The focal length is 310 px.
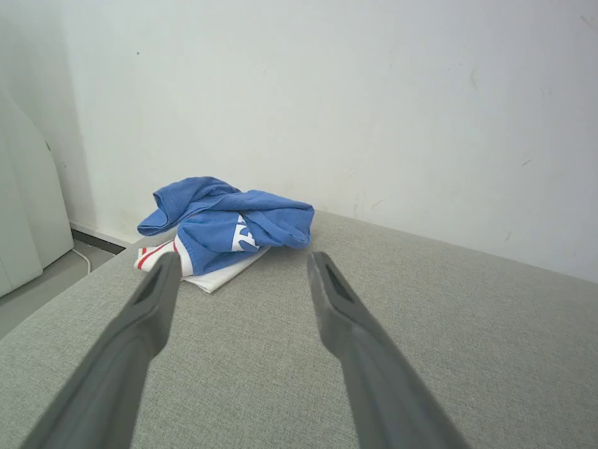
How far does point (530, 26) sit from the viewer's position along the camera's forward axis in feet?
1.517

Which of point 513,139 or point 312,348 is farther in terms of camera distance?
point 513,139

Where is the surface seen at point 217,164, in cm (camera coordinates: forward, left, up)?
(70.9, 19.2, 13.9)

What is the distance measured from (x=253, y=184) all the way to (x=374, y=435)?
666mm

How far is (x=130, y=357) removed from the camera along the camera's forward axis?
2.53 inches

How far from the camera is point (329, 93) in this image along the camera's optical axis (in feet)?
1.888

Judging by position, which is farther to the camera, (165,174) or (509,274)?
(165,174)

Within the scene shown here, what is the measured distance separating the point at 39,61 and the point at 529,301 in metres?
1.134

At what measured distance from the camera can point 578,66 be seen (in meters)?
0.467

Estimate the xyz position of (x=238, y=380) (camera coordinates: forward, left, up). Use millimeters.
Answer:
(237, 47, -120)

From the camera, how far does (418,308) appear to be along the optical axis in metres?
0.329

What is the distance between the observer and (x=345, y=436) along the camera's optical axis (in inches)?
8.47

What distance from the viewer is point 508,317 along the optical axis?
13.27 inches

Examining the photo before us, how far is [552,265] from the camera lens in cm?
60.0

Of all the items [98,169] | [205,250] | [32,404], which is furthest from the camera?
[98,169]

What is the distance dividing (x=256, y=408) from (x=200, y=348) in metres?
0.068

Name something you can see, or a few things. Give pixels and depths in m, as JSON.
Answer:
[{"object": "garment", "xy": [226, 227], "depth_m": 0.331}]

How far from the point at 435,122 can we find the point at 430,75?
0.254 ft
